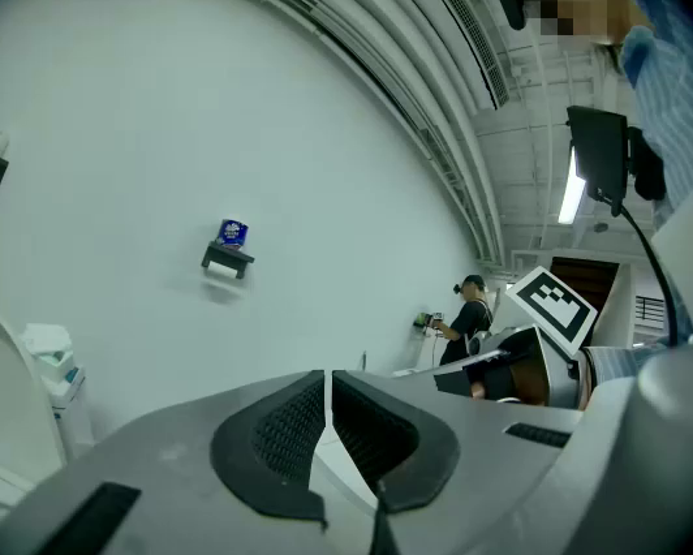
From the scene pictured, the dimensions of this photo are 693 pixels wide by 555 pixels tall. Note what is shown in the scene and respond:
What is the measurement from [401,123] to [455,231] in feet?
5.399

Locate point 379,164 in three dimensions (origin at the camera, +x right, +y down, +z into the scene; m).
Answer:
(0.244, -0.788, 1.267)

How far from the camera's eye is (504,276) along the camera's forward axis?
402.7cm

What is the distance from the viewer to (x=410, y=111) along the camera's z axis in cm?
133.2

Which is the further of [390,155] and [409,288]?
[409,288]

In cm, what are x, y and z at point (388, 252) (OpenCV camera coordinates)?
(30.9, -18.4, 142.0)

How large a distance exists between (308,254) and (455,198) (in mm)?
1979

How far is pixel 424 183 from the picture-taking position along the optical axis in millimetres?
1751

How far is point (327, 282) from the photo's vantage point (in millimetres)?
1058

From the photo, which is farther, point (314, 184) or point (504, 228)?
point (504, 228)

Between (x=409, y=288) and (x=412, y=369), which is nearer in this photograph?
(x=409, y=288)

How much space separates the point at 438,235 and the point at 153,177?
2.319 m

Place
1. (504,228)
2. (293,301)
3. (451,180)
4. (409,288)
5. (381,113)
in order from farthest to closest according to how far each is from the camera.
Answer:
(504,228)
(451,180)
(409,288)
(381,113)
(293,301)

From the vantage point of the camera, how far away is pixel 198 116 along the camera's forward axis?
51.1 centimetres

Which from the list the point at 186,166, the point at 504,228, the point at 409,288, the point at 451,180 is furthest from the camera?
the point at 504,228

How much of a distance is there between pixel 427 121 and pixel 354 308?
1636mm

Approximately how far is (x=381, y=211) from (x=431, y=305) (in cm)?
130.5

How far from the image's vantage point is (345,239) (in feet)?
3.659

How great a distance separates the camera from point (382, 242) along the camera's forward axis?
4.450ft

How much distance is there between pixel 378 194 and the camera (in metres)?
1.280

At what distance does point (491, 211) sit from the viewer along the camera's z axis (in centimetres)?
206.3

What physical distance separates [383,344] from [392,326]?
0.167 m

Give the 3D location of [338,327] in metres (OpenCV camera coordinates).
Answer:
(-0.048, 0.299, 1.150)
